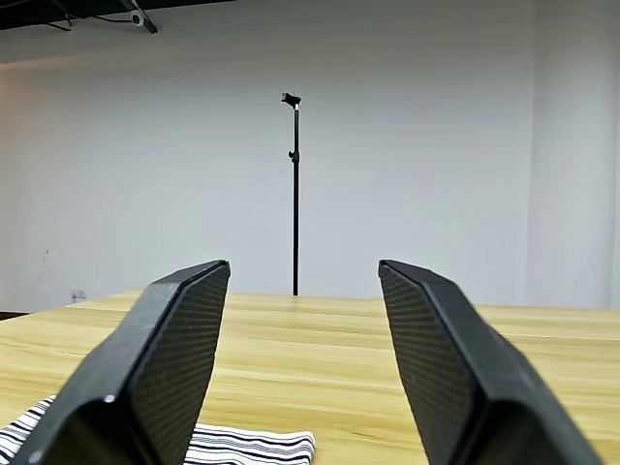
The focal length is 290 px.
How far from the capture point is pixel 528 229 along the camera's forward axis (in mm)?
1700

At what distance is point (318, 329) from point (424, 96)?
1.667 metres

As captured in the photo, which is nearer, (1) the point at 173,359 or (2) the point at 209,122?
(1) the point at 173,359

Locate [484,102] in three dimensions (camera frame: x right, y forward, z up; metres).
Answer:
(1.003, 1.682, 0.839)

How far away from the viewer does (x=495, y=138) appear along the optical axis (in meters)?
1.683

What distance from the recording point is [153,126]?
192.2cm

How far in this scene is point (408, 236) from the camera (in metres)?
1.756

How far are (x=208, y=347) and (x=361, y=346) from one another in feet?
1.498

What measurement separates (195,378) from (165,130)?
2.203 metres

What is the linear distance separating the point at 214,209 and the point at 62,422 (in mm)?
1959

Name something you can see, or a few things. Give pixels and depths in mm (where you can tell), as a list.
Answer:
- thin black stand (294, 194)
- striped cloth (248, 448): 268 mm

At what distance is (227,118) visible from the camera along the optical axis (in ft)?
6.117

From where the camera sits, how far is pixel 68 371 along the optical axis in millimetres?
419

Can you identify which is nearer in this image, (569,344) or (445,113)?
(569,344)

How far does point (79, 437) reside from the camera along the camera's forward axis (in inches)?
1.85

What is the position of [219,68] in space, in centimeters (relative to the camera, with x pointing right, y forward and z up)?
(-56.6, 185.6, 113.8)

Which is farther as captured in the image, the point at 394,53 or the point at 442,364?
the point at 394,53

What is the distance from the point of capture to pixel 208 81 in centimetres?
186.8
